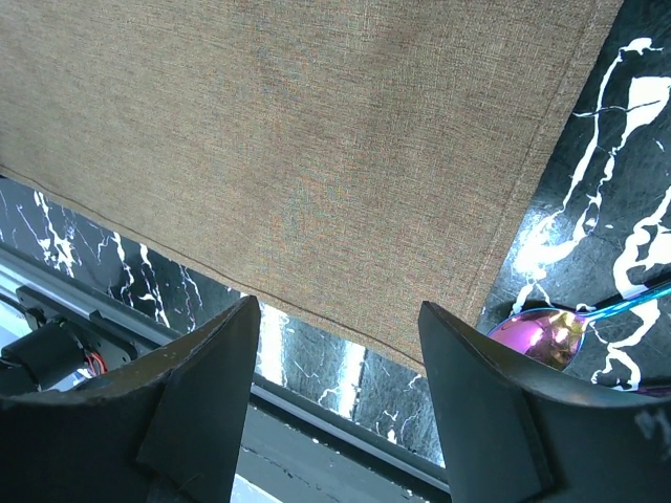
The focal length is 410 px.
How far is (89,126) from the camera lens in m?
0.31

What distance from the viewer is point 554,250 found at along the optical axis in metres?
0.19

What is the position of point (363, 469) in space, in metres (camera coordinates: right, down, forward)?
(0.019, 0.175, 0.334)

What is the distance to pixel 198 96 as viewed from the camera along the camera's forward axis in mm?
252

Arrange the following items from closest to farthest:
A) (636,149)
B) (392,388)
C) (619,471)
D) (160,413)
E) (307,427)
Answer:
(619,471)
(160,413)
(636,149)
(392,388)
(307,427)

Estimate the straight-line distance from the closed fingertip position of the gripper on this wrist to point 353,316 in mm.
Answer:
122

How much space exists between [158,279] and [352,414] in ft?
0.66

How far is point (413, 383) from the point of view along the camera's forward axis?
0.883 feet

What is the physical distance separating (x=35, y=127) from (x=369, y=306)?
32.5 cm

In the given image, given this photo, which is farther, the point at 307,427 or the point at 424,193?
the point at 307,427

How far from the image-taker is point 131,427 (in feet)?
0.20

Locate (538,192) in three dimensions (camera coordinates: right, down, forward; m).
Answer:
(0.090, -0.029, 0.185)

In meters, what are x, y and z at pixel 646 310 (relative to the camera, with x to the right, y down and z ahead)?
(0.140, 0.025, 0.185)

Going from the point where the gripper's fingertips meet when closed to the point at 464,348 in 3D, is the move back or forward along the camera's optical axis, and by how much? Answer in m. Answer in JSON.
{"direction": "back", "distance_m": 0.054}

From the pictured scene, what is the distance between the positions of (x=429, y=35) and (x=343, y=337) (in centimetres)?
18.8

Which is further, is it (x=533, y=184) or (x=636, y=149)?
(x=533, y=184)

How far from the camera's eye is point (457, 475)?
9.9cm

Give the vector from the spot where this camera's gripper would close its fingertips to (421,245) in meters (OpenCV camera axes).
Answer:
(0.047, -0.025, 0.075)

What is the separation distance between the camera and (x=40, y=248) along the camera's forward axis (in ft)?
1.44

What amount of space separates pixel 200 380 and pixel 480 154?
0.16 m

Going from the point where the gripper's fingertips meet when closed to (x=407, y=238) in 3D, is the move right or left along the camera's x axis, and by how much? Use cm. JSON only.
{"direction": "right", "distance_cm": 3.9}

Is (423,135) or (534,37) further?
(423,135)

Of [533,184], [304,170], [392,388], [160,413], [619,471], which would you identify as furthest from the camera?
[392,388]

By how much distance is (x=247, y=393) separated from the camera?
0.13 m

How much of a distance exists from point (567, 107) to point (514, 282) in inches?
3.37

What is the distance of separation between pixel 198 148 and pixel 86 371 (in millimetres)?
355

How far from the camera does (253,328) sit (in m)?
0.14
